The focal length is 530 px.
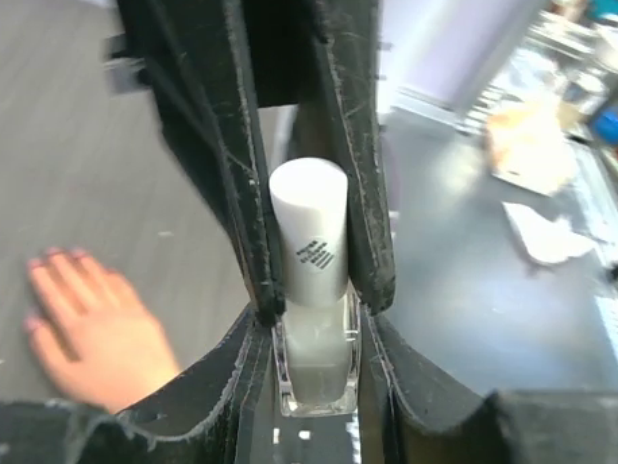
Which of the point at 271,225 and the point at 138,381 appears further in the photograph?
the point at 138,381

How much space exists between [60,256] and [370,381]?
431 mm

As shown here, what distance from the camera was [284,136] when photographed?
0.679 meters

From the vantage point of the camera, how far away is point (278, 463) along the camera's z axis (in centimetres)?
42.4

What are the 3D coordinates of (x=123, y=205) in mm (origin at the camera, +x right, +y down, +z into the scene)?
(-184, -26, 531)

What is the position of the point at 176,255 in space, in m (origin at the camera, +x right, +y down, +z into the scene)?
(-0.128, 0.023, 0.516)

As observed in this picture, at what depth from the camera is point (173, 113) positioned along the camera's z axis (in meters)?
0.153

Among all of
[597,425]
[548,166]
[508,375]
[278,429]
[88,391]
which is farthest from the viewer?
[548,166]

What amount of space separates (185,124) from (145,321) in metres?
0.320

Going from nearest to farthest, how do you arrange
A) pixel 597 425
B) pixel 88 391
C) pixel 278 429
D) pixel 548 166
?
1. pixel 597 425
2. pixel 88 391
3. pixel 278 429
4. pixel 548 166

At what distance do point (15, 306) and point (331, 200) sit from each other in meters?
0.417

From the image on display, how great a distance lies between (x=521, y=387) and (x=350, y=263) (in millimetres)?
524

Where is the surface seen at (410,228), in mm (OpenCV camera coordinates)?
(127, -4, 656)

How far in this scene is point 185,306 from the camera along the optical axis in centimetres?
48.4

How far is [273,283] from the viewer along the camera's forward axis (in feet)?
0.350

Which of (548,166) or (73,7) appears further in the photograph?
(548,166)

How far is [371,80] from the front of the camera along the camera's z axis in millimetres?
108

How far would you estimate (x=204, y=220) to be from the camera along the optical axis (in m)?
0.555

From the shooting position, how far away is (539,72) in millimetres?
1014

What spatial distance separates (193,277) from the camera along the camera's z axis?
19.96 inches

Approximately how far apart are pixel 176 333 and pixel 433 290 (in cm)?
29.6

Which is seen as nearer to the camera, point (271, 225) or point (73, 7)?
point (271, 225)

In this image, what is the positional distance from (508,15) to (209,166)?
0.748 meters
